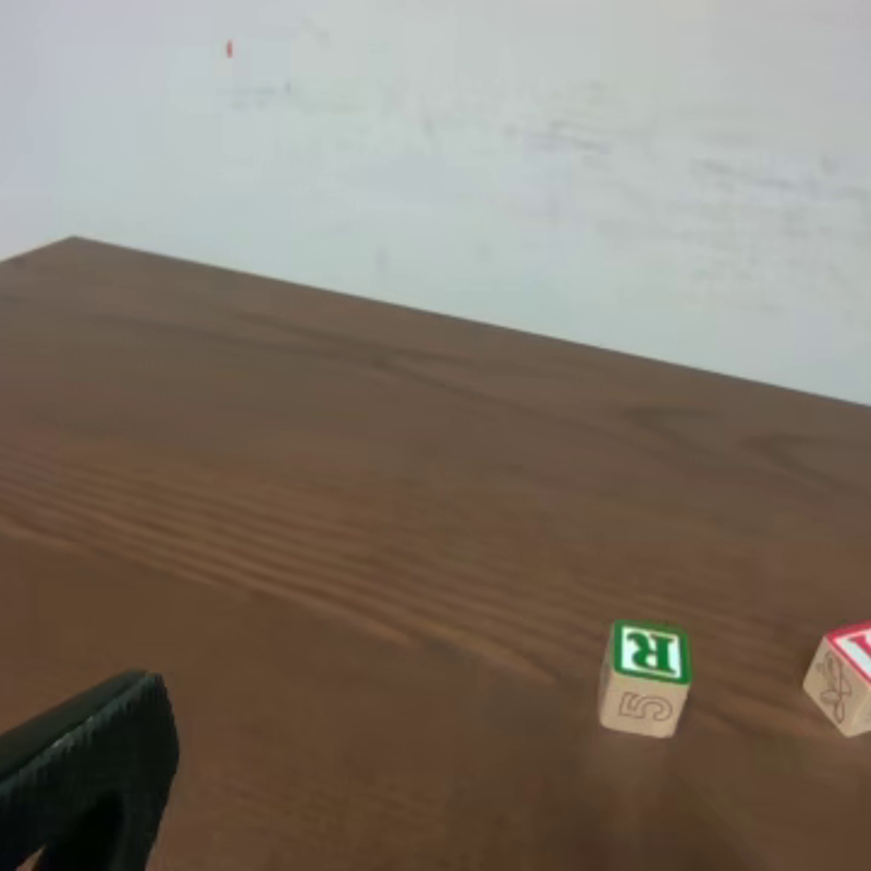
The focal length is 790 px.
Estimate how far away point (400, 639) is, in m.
0.336
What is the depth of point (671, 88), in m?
0.573
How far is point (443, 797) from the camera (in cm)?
27.4
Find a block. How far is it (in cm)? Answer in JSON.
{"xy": [649, 673], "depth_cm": 29.5}
